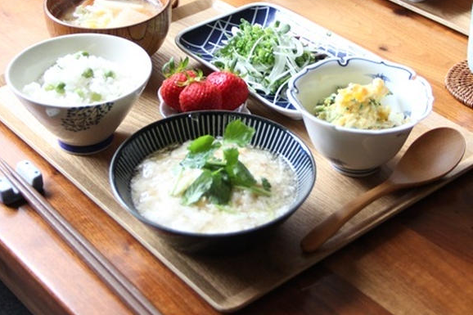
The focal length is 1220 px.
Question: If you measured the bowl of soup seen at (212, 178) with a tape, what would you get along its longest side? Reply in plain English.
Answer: End to end, the bowl of soup seen at (212, 178) spans about 6.3 in.

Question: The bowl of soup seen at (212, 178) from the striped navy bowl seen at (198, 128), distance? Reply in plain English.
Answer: Between the bowl of soup seen at (212, 178) and the striped navy bowl seen at (198, 128), the distance is 3.6 in.

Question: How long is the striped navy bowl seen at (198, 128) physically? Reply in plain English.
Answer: Tip to tip, the striped navy bowl seen at (198, 128) measures about 6.5 in.

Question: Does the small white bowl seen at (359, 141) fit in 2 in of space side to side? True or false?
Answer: False.

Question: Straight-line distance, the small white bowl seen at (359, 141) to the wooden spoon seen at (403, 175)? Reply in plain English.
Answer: The distance of the small white bowl seen at (359, 141) from the wooden spoon seen at (403, 175) is about 2.2 in.

